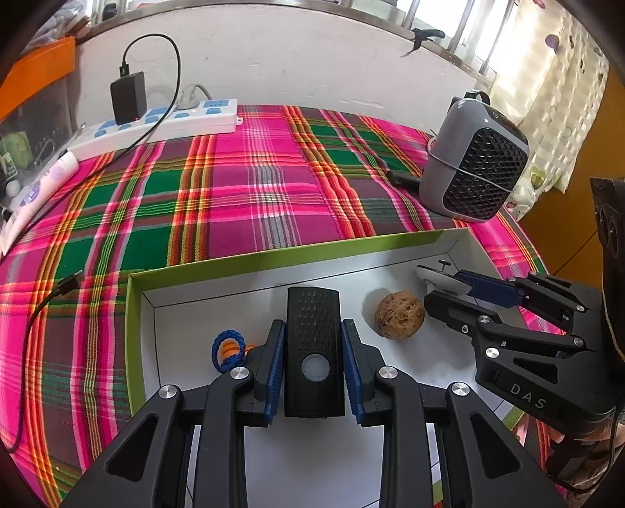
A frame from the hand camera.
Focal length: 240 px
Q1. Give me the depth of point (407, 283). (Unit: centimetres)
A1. 16.7 centimetres

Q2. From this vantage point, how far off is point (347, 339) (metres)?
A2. 0.102 metres

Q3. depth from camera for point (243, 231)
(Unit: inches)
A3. 6.5 inches

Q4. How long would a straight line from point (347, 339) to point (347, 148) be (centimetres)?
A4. 25.5 centimetres

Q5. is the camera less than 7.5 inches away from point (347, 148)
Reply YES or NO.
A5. NO

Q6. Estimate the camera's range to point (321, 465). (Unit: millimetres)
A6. 90 millimetres

